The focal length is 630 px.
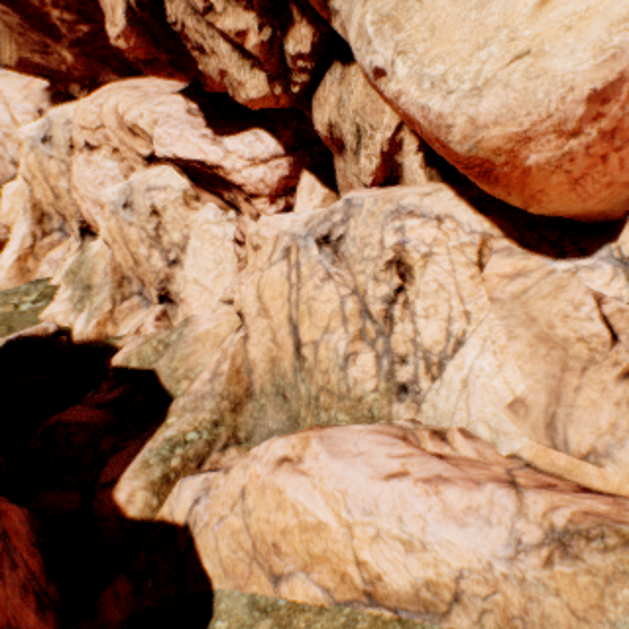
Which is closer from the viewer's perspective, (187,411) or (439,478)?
(439,478)

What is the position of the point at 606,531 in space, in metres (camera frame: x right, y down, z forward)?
(4.17, 3.07, 9.25)

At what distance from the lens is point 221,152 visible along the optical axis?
902 inches

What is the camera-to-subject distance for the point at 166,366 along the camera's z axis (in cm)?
1999

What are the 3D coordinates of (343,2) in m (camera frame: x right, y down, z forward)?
(0.69, -7.49, 14.69)

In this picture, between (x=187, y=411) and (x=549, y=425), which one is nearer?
(x=549, y=425)

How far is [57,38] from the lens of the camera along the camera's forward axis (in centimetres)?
3133

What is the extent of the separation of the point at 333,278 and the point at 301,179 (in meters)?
9.16

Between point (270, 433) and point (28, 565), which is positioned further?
point (270, 433)

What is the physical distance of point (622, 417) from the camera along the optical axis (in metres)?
11.9

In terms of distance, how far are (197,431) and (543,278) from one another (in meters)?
9.72

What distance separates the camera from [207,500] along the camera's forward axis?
14230mm

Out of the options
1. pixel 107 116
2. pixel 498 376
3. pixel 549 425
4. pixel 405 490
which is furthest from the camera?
pixel 107 116

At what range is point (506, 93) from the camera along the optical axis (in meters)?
11.2

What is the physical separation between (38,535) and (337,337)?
8.47 meters

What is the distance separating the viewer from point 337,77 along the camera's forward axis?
1768 cm

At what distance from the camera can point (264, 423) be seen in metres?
17.9

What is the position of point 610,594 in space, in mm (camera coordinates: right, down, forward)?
(4027, 3788, 8871)

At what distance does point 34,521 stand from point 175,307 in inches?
576

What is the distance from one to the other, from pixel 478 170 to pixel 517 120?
1353mm

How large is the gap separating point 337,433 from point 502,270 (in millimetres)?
5336

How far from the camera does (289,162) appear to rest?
2336cm

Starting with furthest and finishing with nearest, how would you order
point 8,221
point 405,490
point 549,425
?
point 8,221 > point 549,425 > point 405,490
